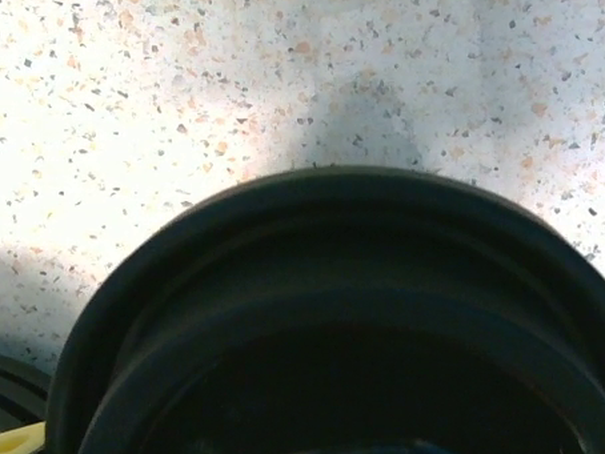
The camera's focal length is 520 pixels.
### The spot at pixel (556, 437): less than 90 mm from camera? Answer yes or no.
yes

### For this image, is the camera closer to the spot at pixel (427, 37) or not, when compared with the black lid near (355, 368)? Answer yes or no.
no

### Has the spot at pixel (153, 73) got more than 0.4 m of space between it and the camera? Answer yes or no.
no

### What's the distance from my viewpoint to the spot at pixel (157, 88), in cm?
about 17.2 cm

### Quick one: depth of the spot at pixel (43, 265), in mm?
about 189 mm

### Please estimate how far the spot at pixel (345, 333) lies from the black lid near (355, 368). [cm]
about 0.5 cm

